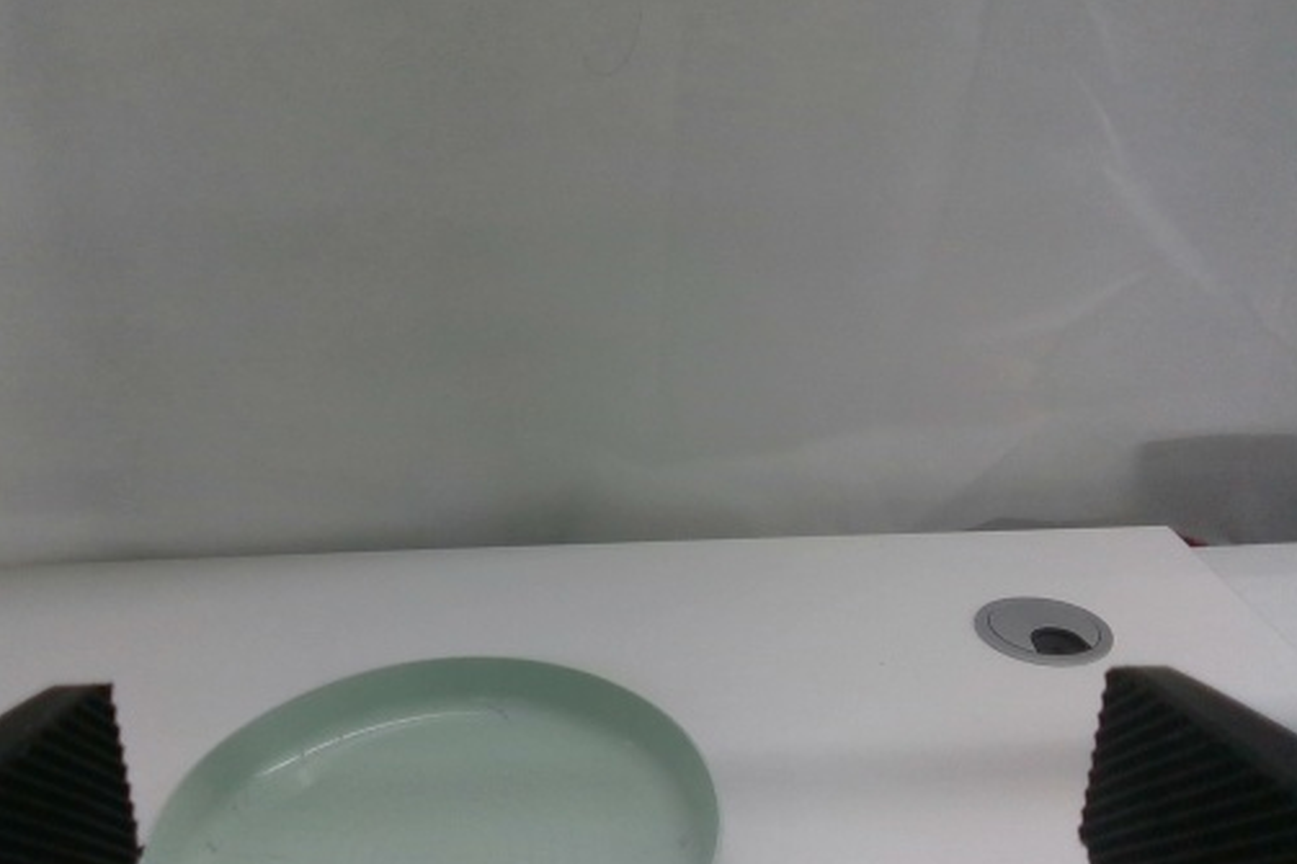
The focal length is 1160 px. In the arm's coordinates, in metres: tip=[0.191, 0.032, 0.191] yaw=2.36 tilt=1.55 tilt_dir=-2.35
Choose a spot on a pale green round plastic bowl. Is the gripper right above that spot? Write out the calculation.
Pale green round plastic bowl: at (475, 785)
Spot straight below the gripper: below the picture
Offset right in the picture: about -0.038 m
Offset up in the picture: about 0.253 m
Picture right, in the arm's axes = (cos(yaw), sin(yaw)) = (cos(2.36), sin(2.36)) = (-0.710, 0.704)
Picture up, in the arm's axes = (-sin(yaw), cos(yaw)) = (-0.704, -0.710)
Move = offset right * picture right + offset up * picture up = -0.038 * (-0.710, 0.704) + 0.253 * (-0.704, -0.710) = (-0.151, -0.206) m
Goal = tip + move = (0.191, 0.032) + (-0.151, -0.206) = (0.040, -0.174) m
Distance to move = sqrt((-0.151)^2 + (-0.206)^2) = 0.255 m
Lined up (within 0.02 m)? 0.255 >= 0.02, so no
